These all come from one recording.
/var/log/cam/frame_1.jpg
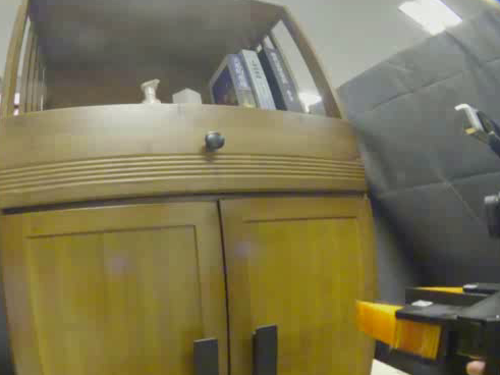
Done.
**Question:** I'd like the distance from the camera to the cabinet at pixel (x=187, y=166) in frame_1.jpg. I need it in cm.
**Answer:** 53.4

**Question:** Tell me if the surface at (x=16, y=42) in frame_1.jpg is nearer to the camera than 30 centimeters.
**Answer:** no

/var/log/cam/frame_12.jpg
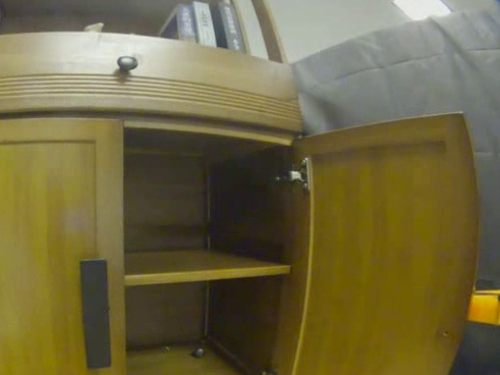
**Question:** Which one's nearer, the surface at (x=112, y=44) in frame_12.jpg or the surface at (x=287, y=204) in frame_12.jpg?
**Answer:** surface at (x=112, y=44) in frame_12.jpg

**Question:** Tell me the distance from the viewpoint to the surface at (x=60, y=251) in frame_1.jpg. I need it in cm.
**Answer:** 40.4

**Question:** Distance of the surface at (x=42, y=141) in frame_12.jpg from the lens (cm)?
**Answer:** 32.9

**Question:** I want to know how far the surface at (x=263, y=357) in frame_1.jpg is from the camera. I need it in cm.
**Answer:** 46.4

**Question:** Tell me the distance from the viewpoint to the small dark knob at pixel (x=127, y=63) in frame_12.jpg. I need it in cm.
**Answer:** 39.4

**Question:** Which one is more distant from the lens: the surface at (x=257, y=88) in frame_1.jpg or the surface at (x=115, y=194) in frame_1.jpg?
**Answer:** surface at (x=257, y=88) in frame_1.jpg

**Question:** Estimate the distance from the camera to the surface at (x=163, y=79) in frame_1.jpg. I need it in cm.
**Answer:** 103.2

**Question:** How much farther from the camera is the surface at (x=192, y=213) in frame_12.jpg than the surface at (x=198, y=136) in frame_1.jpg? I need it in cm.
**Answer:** 28.1

